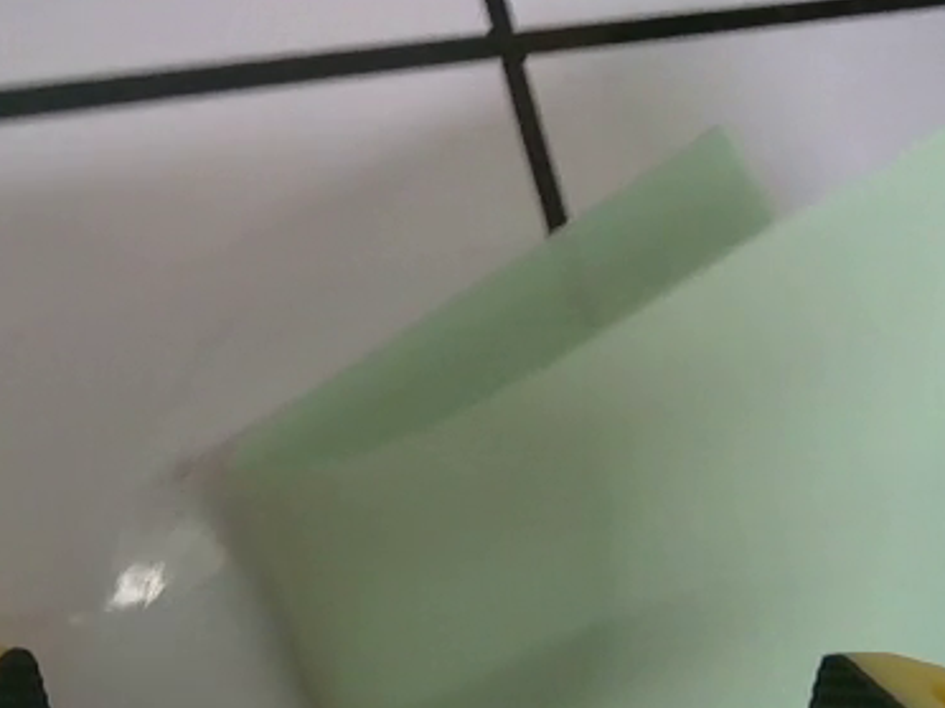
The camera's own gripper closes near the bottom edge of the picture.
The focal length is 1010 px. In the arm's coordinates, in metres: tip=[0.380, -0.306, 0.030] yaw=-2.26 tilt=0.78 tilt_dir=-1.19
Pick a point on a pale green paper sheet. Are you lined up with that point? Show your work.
Pale green paper sheet: pixel (692, 455)
Where the gripper would land if it went straight down: (350, 673)
Gap right in the image ≈ 0.047 m
Gap up in the image ≈ 0.026 m
Image right, in the arm's axes = (cos(yaw), sin(yaw)) = (cos(-2.26), sin(-2.26)) = (-0.636, -0.772)
Image up, in the arm's axes = (-sin(yaw), cos(yaw)) = (0.772, -0.636)
Move = gap right · image right + gap up · image up = 0.047 · (-0.636, -0.772) + 0.026 · (0.772, -0.636) = (-0.010, -0.053) m
Goal = tip + move = (0.380, -0.306) + (-0.010, -0.053) = (0.370, -0.359) m
Length of the move = √((-0.010)² + (-0.053)²) = 0.054 m
Lined up (within 0.02 m)? 0.054 ≥ 0.02, so no
